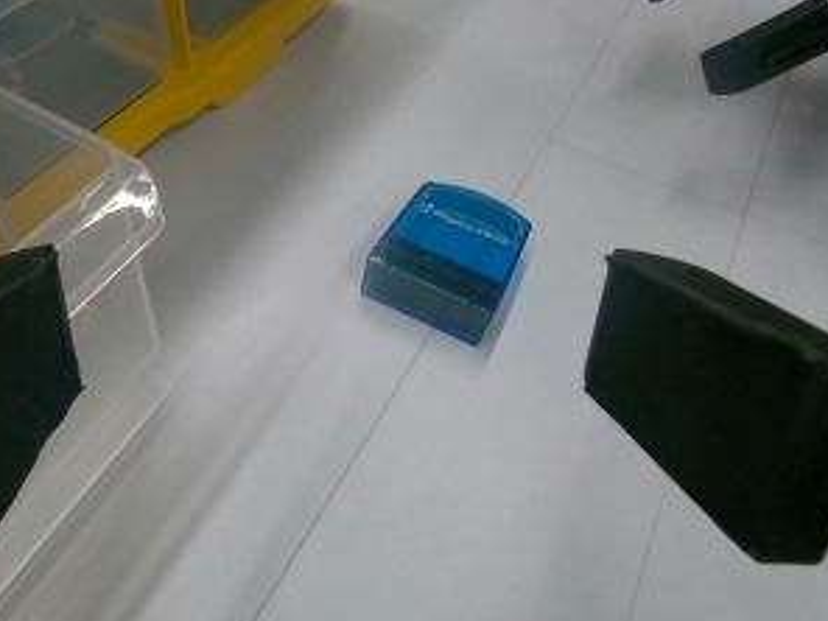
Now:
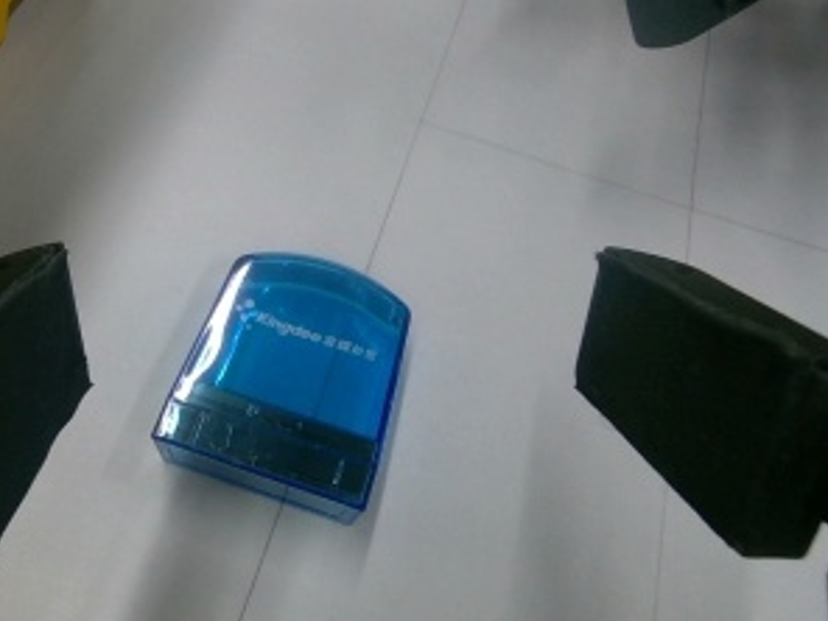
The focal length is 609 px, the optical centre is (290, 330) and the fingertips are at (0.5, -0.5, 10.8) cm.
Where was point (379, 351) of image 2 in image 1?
[510, 241]
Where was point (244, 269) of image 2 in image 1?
[428, 189]
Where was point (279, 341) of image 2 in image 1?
[447, 226]
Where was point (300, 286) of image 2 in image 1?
[463, 202]
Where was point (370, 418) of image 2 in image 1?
[502, 272]
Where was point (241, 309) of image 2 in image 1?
[425, 207]
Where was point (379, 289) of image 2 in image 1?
[513, 213]
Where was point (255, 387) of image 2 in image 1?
[431, 247]
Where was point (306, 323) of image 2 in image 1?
[465, 219]
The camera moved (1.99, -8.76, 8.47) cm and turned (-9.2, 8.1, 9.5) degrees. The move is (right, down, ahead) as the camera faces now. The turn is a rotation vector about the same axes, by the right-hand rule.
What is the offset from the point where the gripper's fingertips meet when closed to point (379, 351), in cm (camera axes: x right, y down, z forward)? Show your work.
Same point in image 1: (510, 241)
Lens distortion: small
Without the rotation = (510, 241) rotated by (9.2, -8.1, -9.5) degrees = (398, 115)
Parallax in y = 115 − 351 = -236 px
Pixels from centre = 115 − 330 = -215 px
Depth = (focal length × move down − pixels from centre × move ahead) / parallax = (609 × (-8.76) − (-215) × 8.47) / (-236) = (-5334.84 − (-1821.05)) / (-236) = -3513.79 / (-236) = 14.9 cm
Right of the camera = (x − centre x) × depth / focal length = (379 − 290) × 14.9 / 609 = 2.2 cm
Down from the camera = (y − centre y) × depth / focal length = (351 − 330) × 14.9 / 609 = 0.5 cm
Offset = (right, down, depth) − fingertips = (2.2, 0.5, 14.9) − (0.5, -0.5, 10.8) = (1.7, 1.0, 4.1) cm
Between the fingers? no
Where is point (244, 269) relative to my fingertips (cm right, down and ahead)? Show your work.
Same point in image 1: (428, 189)
Lens distortion: small
Without the rotation = (428, 189) rotated by (9.2, -8.1, -9.5) degrees = (311, 70)
Parallax in y = 70 − 269 = -199 px
Pixels from centre = 70 − 330 = -260 px
Depth = (focal length × move down − pixels from centre × move ahead) / parallax = (609 × (-8.76) − (-260) × 8.47) / (-199) = (-5334.84 − (-2202.2)) / (-199) = -3132.64 / (-199) = 15.7 cm
Right of the camera = (x − centre x) × depth / focal length = (244 − 290) × 15.7 / 609 = -1.2 cm
Down from the camera = (y − centre y) × depth / focal length = (269 − 330) × 15.7 / 609 = -1.6 cm
Offset = (right, down, depth) − fingertips = (-1.2, -1.6, 15.7) − (0.5, -0.5, 10.8) = (-1.7, -1.1, 4.9) cm
Between the fingers? no
